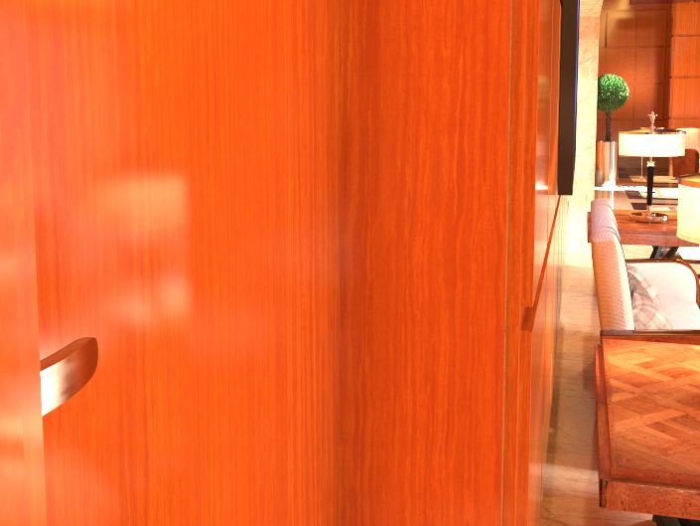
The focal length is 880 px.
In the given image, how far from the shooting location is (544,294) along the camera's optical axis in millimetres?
2406

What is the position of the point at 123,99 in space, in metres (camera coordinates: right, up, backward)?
(-0.23, 0.17, -0.89)

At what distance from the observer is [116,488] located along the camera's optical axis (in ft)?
3.03

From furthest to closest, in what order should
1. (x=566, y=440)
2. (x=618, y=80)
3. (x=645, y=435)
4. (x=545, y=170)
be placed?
(x=618, y=80) > (x=566, y=440) > (x=645, y=435) > (x=545, y=170)

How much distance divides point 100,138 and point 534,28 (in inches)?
41.6

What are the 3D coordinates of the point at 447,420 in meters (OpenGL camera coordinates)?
(0.19, -0.31, -1.76)

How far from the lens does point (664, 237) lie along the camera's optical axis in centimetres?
611

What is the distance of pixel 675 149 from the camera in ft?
20.7

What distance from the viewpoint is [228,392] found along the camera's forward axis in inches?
47.9

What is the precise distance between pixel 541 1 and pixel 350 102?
1.41 ft

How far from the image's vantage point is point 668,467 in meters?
2.22

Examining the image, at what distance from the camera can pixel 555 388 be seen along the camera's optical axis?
472cm

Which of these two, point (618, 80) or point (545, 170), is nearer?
point (545, 170)

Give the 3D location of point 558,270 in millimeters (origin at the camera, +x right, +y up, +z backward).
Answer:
(982, -35, -4215)

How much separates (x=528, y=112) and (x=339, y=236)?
44 centimetres

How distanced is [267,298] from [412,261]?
1.47ft

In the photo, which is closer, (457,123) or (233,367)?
(233,367)

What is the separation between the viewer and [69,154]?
0.80m

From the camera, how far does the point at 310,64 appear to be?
4.95ft

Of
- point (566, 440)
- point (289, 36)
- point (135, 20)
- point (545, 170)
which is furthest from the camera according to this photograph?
point (566, 440)

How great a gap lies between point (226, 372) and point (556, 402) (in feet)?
11.6

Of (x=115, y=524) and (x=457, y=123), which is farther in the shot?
(x=457, y=123)

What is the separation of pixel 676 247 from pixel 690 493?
4466 millimetres
